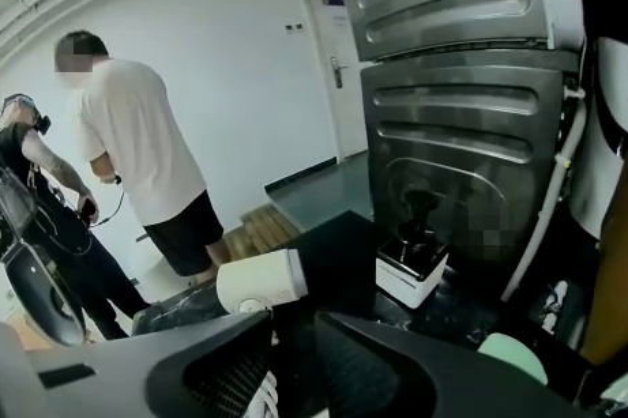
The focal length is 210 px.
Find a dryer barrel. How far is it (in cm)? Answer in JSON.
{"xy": [260, 278], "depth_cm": 25.7}
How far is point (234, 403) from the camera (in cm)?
6.9
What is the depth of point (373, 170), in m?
0.680
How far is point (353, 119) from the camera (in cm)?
219.9
